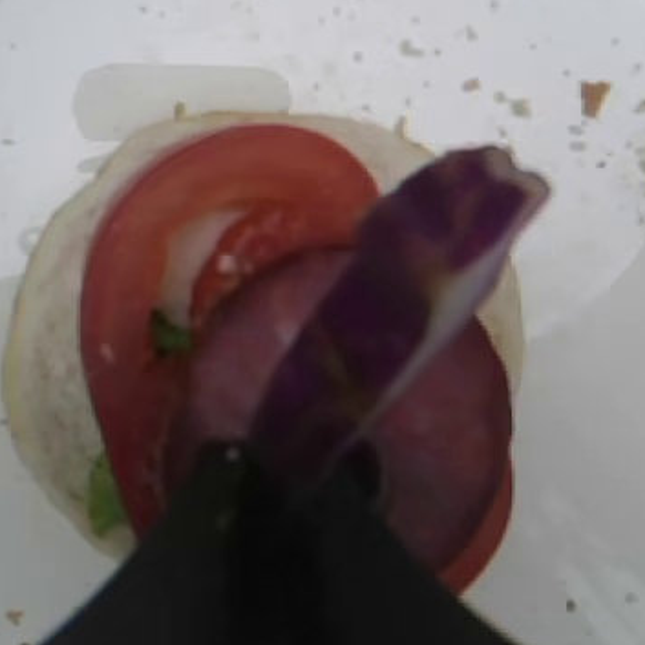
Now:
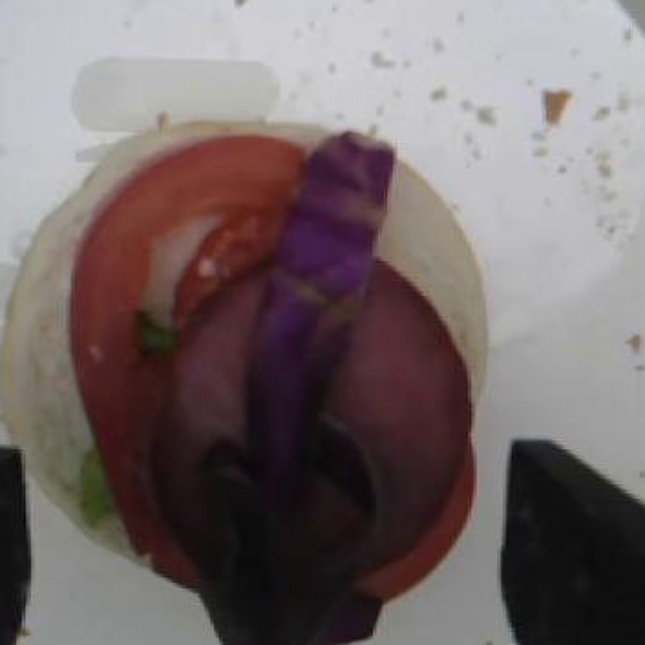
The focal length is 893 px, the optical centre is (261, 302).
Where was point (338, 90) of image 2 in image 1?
[365, 80]
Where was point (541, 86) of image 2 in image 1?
[579, 77]
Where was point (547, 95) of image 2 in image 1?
[585, 87]
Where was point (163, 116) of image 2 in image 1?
[180, 105]
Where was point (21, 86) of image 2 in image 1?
[30, 74]
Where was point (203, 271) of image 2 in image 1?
[223, 267]
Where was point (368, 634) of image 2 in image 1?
moved
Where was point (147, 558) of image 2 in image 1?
hidden
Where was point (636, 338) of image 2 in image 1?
out of view
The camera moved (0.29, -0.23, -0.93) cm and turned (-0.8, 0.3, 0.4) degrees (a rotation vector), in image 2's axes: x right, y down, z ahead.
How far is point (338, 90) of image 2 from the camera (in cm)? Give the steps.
Same point in image 1: (365, 80)
Lens distortion: small
Without the rotation = (365, 80) rotated by (0.8, -0.3, -0.4) degrees = (359, 66)
Parallax in y = 66 - 90 = -24 px
Pixels from centre = 66 - 302 = -236 px
Depth = (focal length * move down - pixels from centre * move ahead) / parallax = (893 * (-0.23) - (-236) * (-0.93)) / (-24) = (-205.39 - 219.48) / (-24) = -424.87 / (-24) = 17.7 cm
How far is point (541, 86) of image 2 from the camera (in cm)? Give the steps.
Same point in image 1: (579, 77)
Lens distortion: small
Without the rotation = (579, 77) rotated by (0.8, -0.3, -0.4) degrees = (573, 62)
Parallax in x = 573 - 541 = 32 px
Pixels from centre = 573 - 261 = 312 px
Depth = (focal length * move right - pixels from centre * move ahead) / parallax = (893 * 0.29 - 312 * (-0.93)) / 32 = (258.97 - (-290.16)) / 32 = 549.13 / 32 = 17.2 cm
